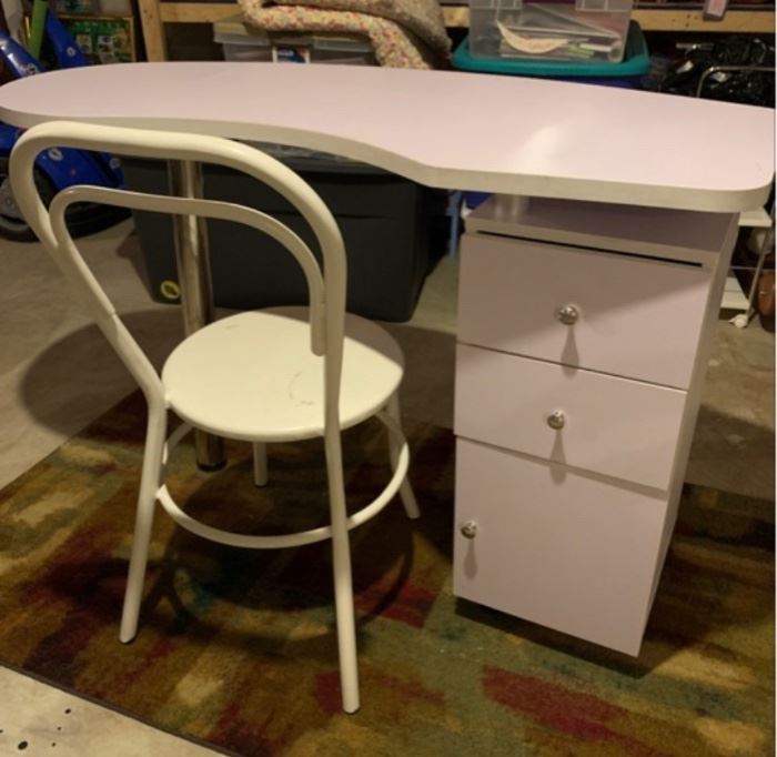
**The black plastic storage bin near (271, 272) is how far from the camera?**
301.0 centimetres

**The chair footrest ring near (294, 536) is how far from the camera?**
196.0 centimetres

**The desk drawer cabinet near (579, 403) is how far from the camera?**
186.8 centimetres

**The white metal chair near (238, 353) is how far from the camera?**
200.1 centimetres

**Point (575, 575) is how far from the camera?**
199.4 centimetres

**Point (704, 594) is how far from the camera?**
219.3 centimetres

